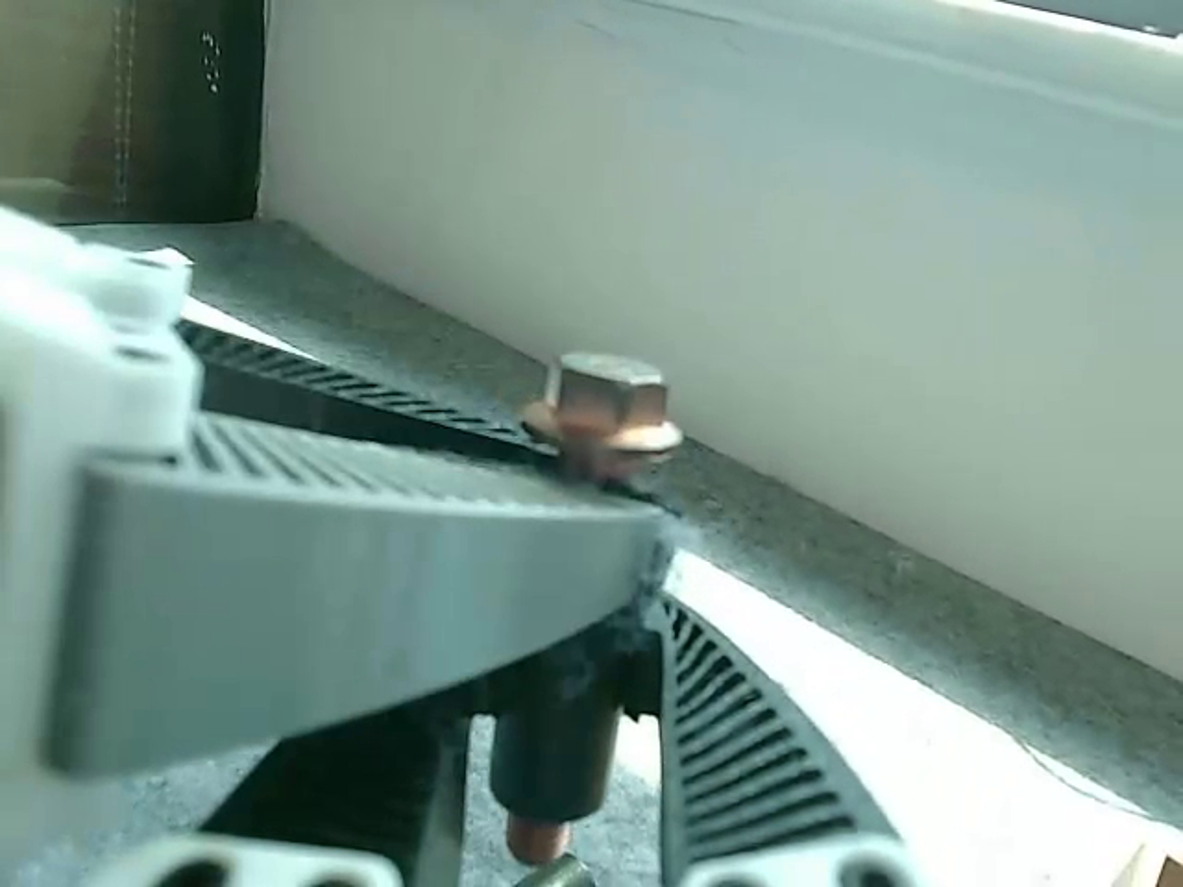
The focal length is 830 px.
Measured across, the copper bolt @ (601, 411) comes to 1.8 cm.
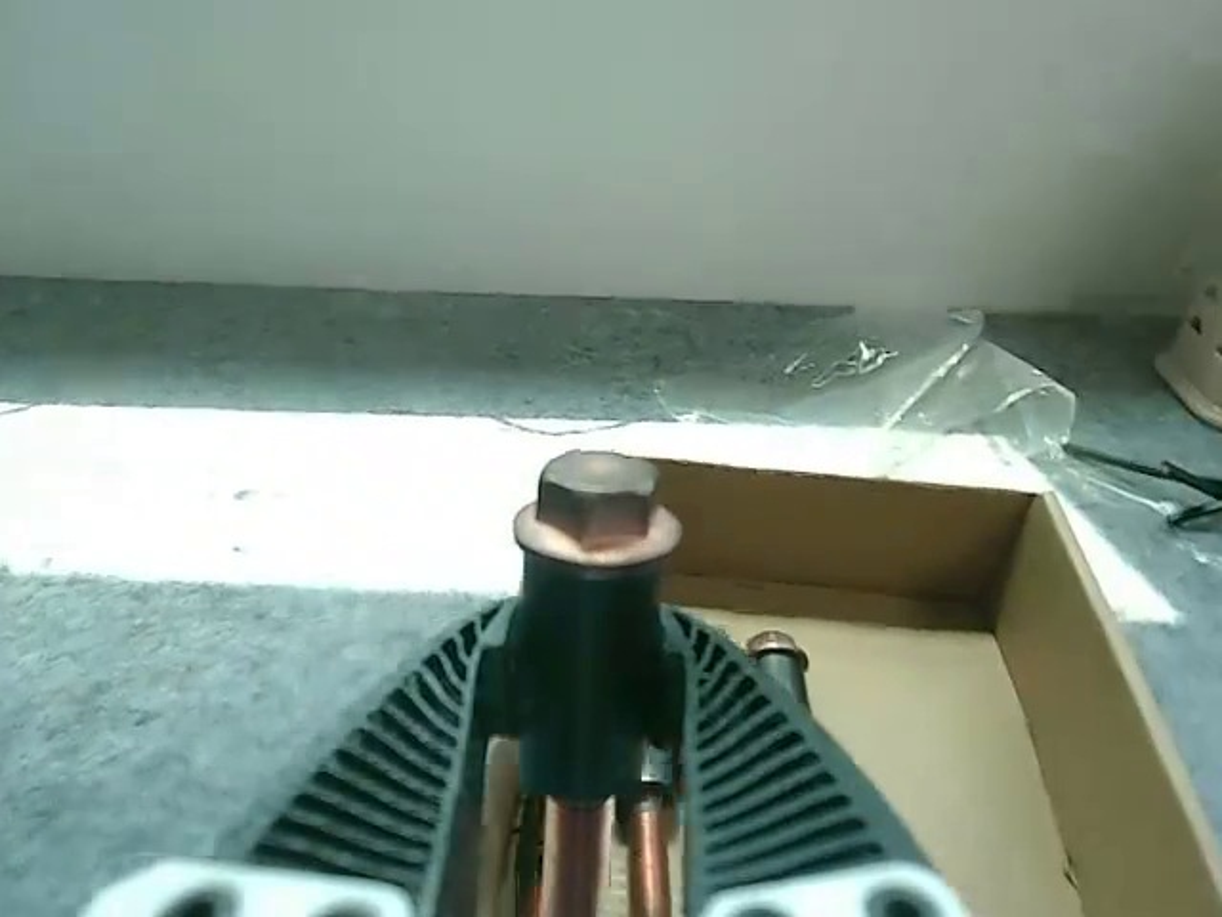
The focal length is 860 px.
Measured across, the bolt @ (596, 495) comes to 1.4 cm.
